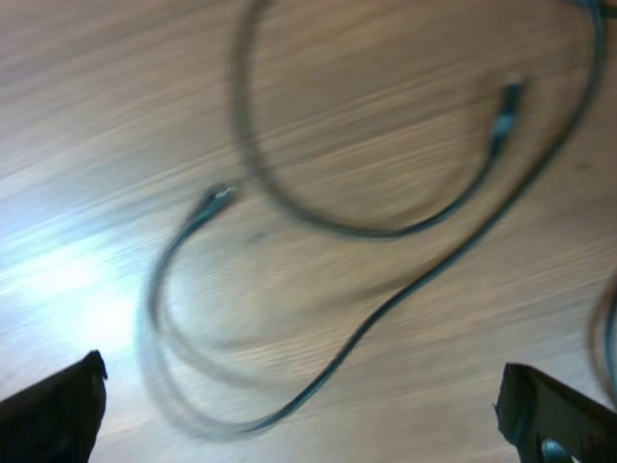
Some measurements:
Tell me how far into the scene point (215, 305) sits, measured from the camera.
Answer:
Around 30.5cm
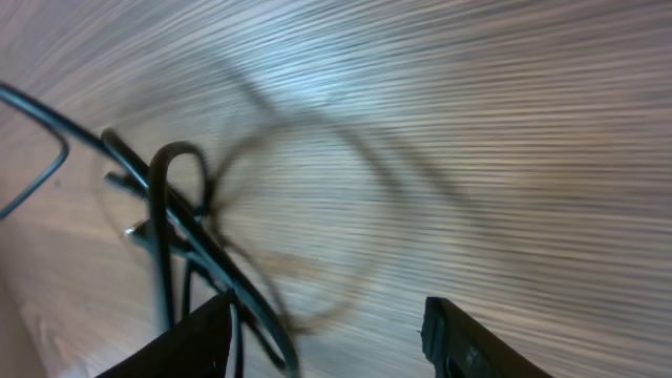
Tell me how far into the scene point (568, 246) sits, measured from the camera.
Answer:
Around 10.8cm
